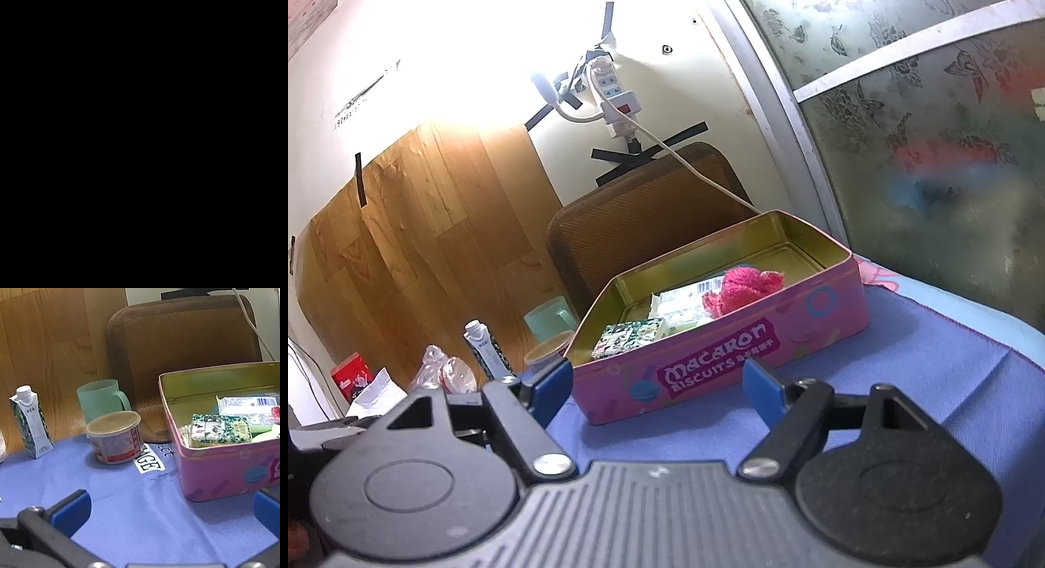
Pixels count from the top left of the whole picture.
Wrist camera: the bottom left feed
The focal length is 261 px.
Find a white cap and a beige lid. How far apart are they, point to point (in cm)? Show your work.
White cap: at (24, 393), depth ≈ 39.8 cm
Beige lid: at (113, 422), depth ≈ 39.6 cm
Difference in the image plane ≈ 17.8 cm
Depth difference = 39.8 − 39.6 = 0.2 cm
Total distance = √(difference in the image plane² + depth difference²) = √(17.8² + 0.2²) = 17.8 cm
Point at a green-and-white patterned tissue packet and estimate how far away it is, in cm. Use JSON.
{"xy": [220, 430], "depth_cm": 32.3}
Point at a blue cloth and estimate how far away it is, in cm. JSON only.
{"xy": [117, 499], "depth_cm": 30.5}
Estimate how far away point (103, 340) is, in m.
0.509
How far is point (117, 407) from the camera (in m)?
0.449
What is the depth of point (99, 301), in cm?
47.1
